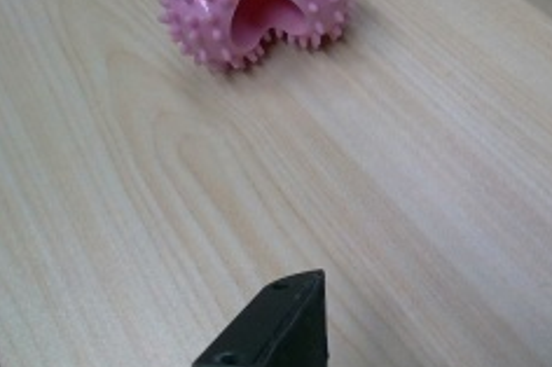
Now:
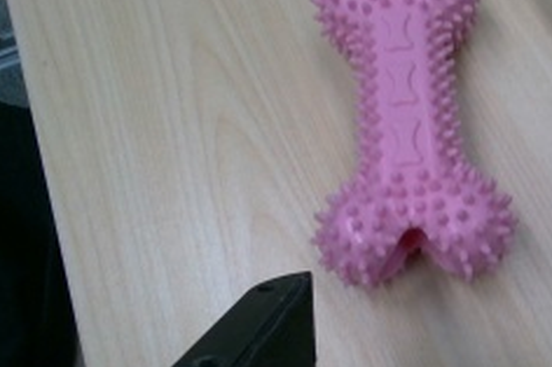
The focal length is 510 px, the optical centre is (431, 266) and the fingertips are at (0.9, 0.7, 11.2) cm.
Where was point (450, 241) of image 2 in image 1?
out of view
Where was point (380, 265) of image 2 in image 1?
[231, 30]
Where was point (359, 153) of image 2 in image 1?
out of view
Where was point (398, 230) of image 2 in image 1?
out of view
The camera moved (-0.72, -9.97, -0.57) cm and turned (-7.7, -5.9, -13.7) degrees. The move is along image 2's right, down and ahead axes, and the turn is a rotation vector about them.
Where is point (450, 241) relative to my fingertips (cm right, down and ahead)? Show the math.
Same point in image 1: out of view, so can't triangulate
Depth by eye ~ 13.8 cm
Right of the camera = (x - centre x) * depth / focal length = (450 - 431) * 13.8 / 510 = 0.5 cm
Down from the camera = (y - centre y) * depth / focal length = (241 - 266) * 13.8 / 510 = -0.7 cm
Offset = (right, down, depth) - fingertips = (0.5, -0.7, 13.8) - (0.9, 0.7, 11.2) = (-0.4, -1.4, 2.6) cm
Between the fingers? no
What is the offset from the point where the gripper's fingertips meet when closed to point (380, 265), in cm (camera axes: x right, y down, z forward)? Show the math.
Same point in image 1: (231, 30)
Lens distortion: small
With the camera's turn undone = (231, 30) rotated by (7.7, 5.9, 13.7) degrees = (348, -88)
Shift in y = -88 - 265 = -353 px
Pixels from centre = -88 - 266 = -354 px
Depth = (focal length * move down - pixels from centre * move ahead) / shift = (510 * (-9.97) - (-354) * (-0.57)) / (-353) = (-5084.7 - 201.78) / (-353) = -5286.48 / (-353) = 15.0 cm
Right of the camera = (x - centre x) * depth / focal length = (380 - 431) * 15.0 / 510 = -1.5 cm
Down from the camera = (y - centre y) * depth / focal length = (265 - 266) * 15.0 / 510 = 0.0 cm
Offset = (right, down, depth) - fingertips = (-1.5, 0.0, 15.0) - (0.9, 0.7, 11.2) = (-2.4, -0.7, 3.8) cm
Between the fingers? no
